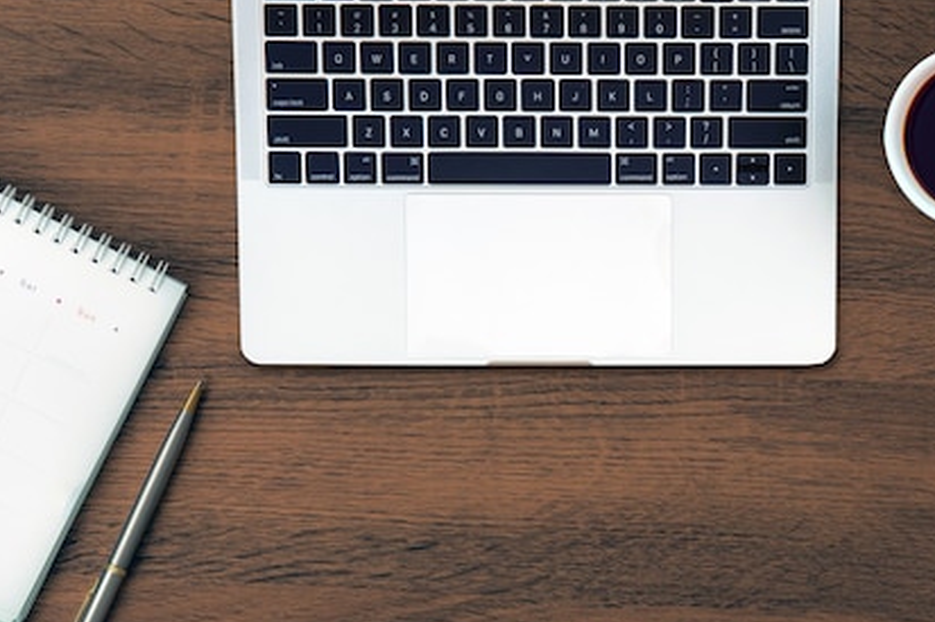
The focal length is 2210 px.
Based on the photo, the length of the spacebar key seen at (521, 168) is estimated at three inches.
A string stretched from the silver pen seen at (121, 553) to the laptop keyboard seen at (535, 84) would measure eleven inches.
